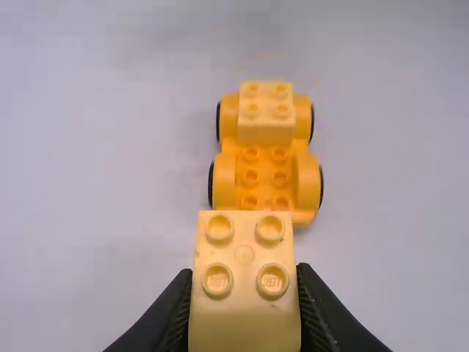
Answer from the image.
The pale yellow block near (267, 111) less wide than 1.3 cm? No.
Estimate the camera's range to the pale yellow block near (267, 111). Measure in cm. 16.4 cm.
